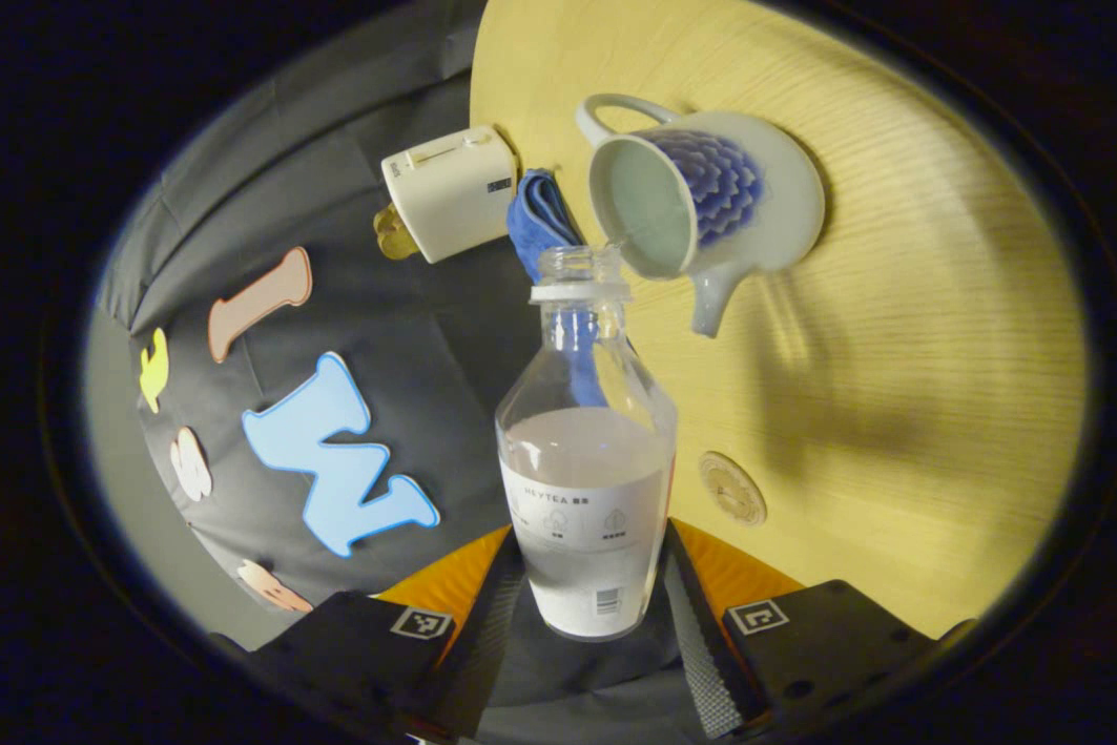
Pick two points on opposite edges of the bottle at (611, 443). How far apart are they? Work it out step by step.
True span: about 5.5 cm
Edges: (498, 443), (676, 443)
Apparent span = 676 - 498 = 178 px
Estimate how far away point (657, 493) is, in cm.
10.0
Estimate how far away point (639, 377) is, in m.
0.10
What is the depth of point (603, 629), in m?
0.12
